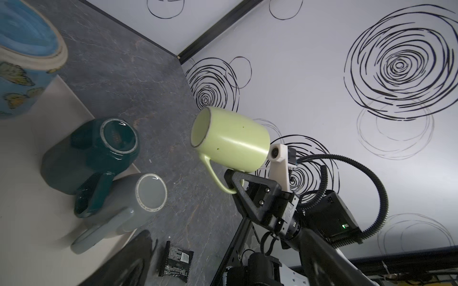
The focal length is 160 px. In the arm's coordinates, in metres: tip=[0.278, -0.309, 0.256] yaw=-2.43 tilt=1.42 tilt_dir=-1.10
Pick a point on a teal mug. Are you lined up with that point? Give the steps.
Teal mug: pixel (83, 162)
Going straight down, the gripper lands at: (45, 285)
Gap right in the picture ≈ -0.055 m, after correcting for the viewing angle (in raw pixels, the point is right of the landing spot)
Gap up in the picture ≈ 0.097 m
Picture right, in the arm's axes = (cos(yaw), sin(yaw)) = (cos(-2.43), sin(-2.43)) = (-0.757, -0.653)
Picture up, in the arm's axes = (-sin(yaw), cos(yaw)) = (0.653, -0.757)
Move = gap right · picture right + gap up · picture up = -0.055 · (-0.757, -0.653) + 0.097 · (0.653, -0.757) = (0.105, -0.038) m
New position = tip + move = (0.278, -0.309) + (0.105, -0.038) = (0.383, -0.347) m
Length of the move = √(0.105² + (-0.038)²) = 0.112 m
Lined up (within 0.02 m)? 0.112 ≥ 0.02, so no
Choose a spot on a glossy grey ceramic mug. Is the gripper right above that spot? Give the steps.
Glossy grey ceramic mug: pixel (137, 197)
Going straight down, the gripper lands at: (45, 285)
Gap right in the picture ≈ 0.012 m
Gap up in the picture ≈ 0.078 m
Picture right, in the arm's axes = (cos(yaw), sin(yaw)) = (cos(-2.43), sin(-2.43)) = (-0.757, -0.653)
Picture up, in the arm's axes = (-sin(yaw), cos(yaw)) = (0.653, -0.757)
Move = gap right · picture right + gap up · picture up = 0.012 · (-0.757, -0.653) + 0.078 · (0.653, -0.757) = (0.042, -0.067) m
New position = tip + move = (0.278, -0.309) + (0.042, -0.067) = (0.320, -0.376) m
Length of the move = √(0.042² + (-0.067)²) = 0.079 m
Lined up (within 0.02 m)? 0.079 ≥ 0.02, so no
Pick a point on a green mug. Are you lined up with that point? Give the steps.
Green mug: pixel (229, 140)
Going straight down, the gripper lands at: (45, 285)
Gap right in the picture ≈ 0.037 m
Gap up in the picture ≈ 0.127 m
Picture right, in the arm's axes = (cos(yaw), sin(yaw)) = (cos(-2.43), sin(-2.43)) = (-0.757, -0.653)
Picture up, in the arm's axes = (-sin(yaw), cos(yaw)) = (0.653, -0.757)
Move = gap right · picture right + gap up · picture up = 0.037 · (-0.757, -0.653) + 0.127 · (0.653, -0.757) = (0.055, -0.120) m
New position = tip + move = (0.278, -0.309) + (0.055, -0.120) = (0.333, -0.429) m
Length of the move = √(0.055² + (-0.120)²) = 0.132 m
Lined up (within 0.02 m)? 0.132 ≥ 0.02, so no
